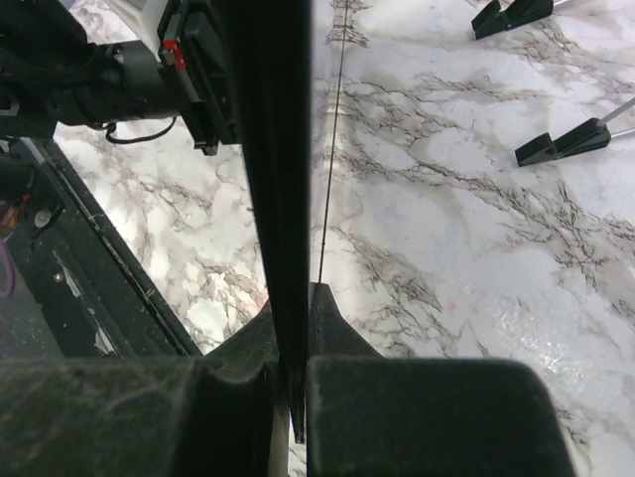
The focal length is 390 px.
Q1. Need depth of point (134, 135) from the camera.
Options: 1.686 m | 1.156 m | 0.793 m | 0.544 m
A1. 0.544 m

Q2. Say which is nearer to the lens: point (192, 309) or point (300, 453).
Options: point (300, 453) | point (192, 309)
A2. point (300, 453)

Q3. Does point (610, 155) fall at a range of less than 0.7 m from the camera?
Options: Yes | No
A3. Yes

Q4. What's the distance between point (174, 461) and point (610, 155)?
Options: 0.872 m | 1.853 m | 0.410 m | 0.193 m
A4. 0.410 m

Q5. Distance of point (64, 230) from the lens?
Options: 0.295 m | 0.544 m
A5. 0.544 m

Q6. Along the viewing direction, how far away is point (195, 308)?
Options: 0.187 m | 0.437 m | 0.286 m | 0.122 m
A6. 0.437 m

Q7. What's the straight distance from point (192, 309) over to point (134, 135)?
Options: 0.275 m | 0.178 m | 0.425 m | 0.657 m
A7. 0.275 m

